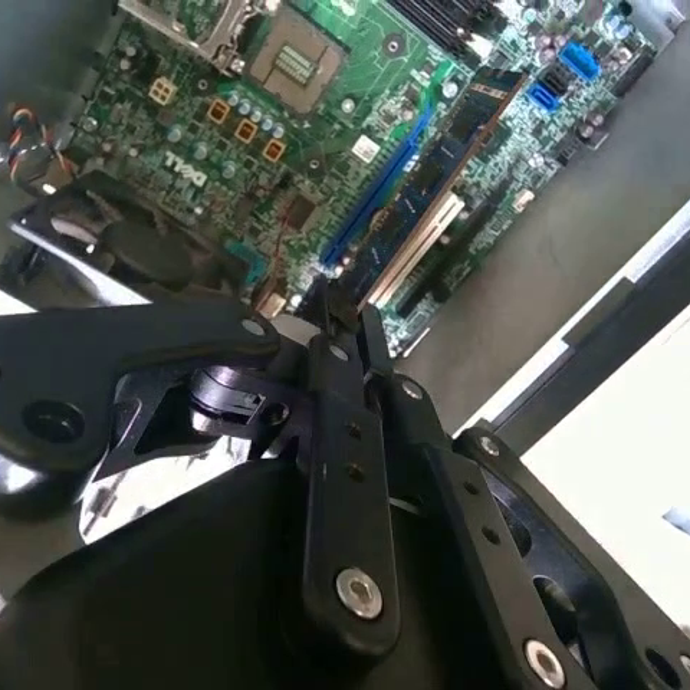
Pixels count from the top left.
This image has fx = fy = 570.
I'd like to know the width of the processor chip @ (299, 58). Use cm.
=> 4.0
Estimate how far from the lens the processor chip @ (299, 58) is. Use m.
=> 0.307
